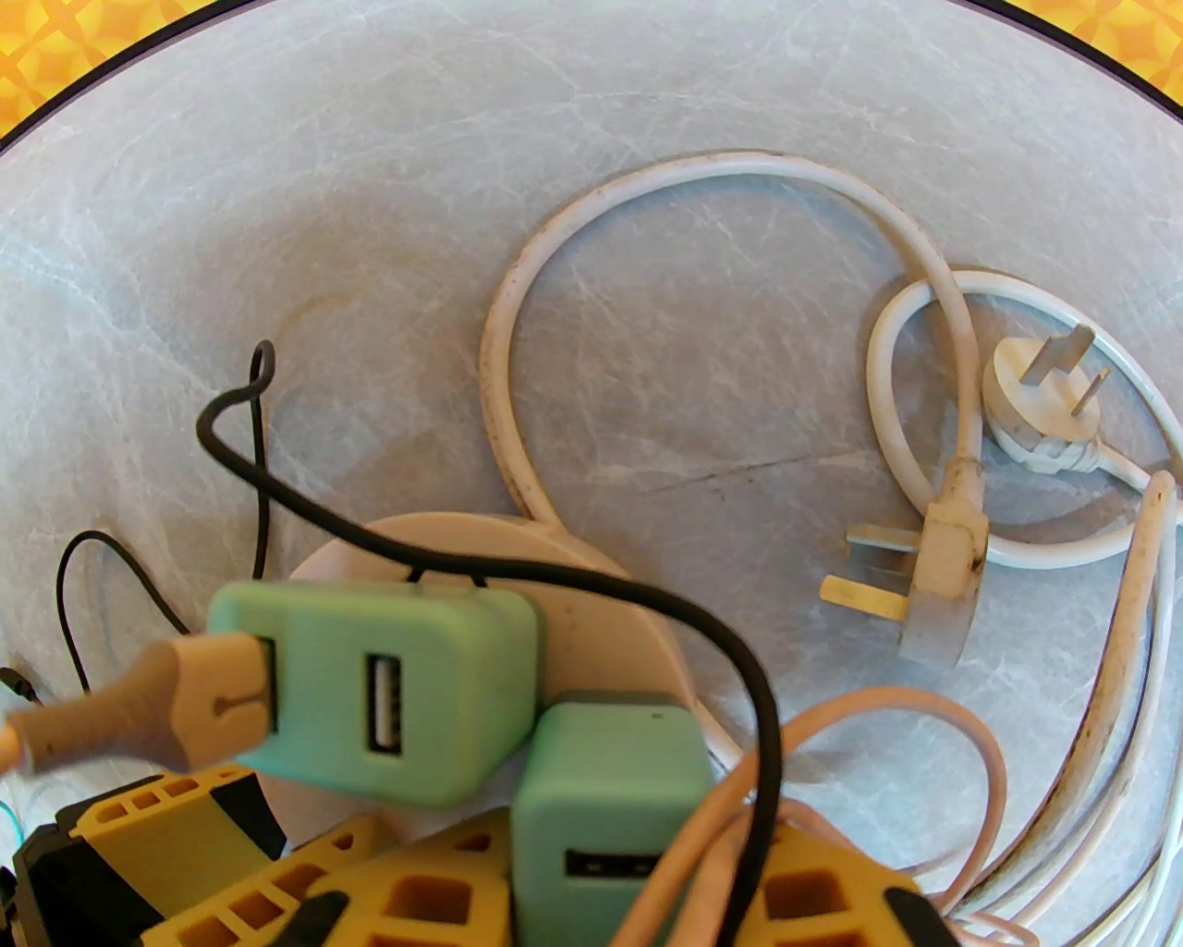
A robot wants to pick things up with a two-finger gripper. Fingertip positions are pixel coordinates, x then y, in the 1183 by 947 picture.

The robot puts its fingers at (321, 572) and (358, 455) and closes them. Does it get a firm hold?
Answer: Yes

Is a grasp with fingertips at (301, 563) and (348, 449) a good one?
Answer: Yes

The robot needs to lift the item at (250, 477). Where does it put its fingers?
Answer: [[248, 528], [289, 431]]

